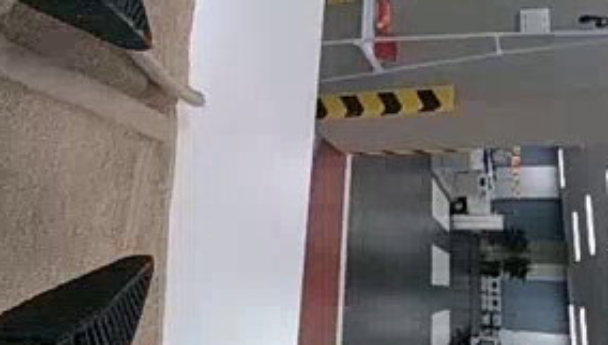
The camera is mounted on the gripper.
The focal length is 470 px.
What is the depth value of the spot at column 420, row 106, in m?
2.160
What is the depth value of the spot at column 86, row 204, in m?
0.254
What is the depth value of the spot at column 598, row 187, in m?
8.272
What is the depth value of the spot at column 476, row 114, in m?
2.198
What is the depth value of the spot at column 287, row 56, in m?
0.491
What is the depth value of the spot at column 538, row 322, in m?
12.446
